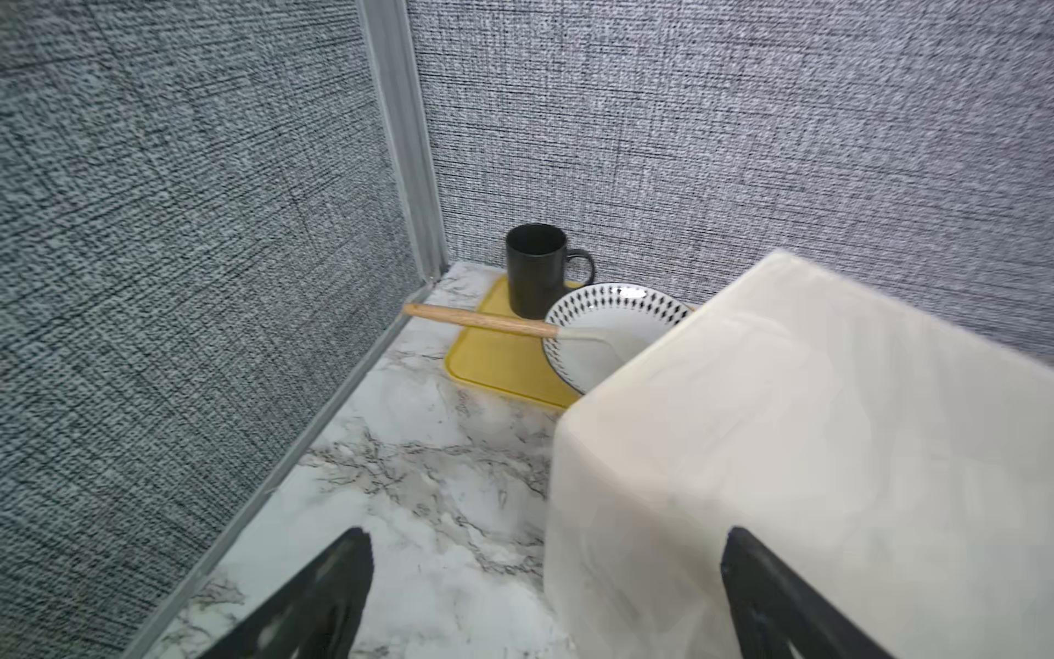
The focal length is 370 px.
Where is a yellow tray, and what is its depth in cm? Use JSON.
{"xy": [499, 362], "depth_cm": 44.4}
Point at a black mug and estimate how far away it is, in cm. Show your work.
Pixel: (532, 278)
Edges: (548, 224), (553, 303)
Apparent size = √((553 - 548)² + (303 - 224)²) = 79 px
Physical size ≈ 10.0 cm
Distance from the camera = focal length × physical size / apparent size = 370 × 10.0 / 79 = 46.8 cm
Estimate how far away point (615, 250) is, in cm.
55.1
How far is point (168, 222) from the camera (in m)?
0.295
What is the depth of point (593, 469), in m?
0.125
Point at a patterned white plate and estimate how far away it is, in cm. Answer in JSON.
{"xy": [634, 310], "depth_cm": 48.7}
